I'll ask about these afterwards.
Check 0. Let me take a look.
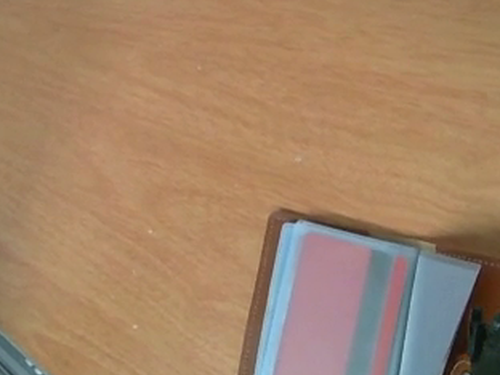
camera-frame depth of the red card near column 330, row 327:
0.320 metres.
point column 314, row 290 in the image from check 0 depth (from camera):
0.327 metres.
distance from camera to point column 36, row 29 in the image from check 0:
0.517 metres.
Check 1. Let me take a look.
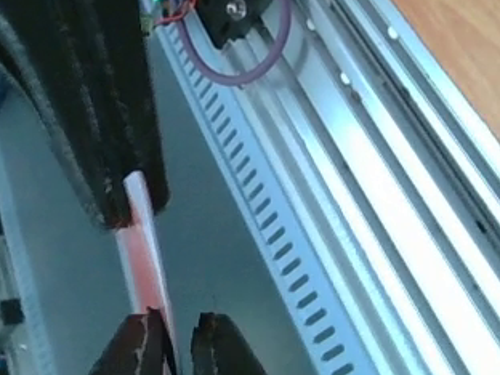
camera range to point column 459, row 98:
0.322 metres.
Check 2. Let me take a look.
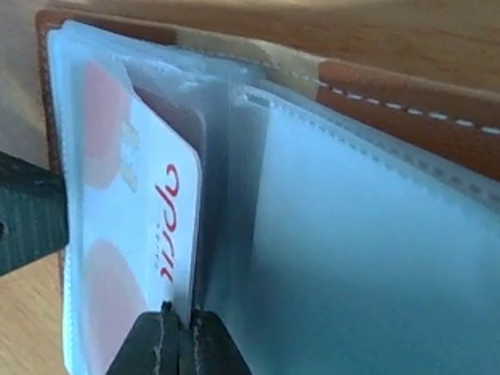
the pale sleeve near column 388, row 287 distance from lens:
0.084 metres.
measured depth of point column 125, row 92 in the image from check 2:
0.112 metres.
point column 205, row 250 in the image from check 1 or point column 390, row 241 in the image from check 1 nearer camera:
Point column 390, row 241 in the image from check 1.
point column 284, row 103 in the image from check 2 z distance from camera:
0.095 metres.
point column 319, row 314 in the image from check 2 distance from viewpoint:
0.094 metres.
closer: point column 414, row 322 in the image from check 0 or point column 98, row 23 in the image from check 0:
Point column 414, row 322 in the image from check 0.
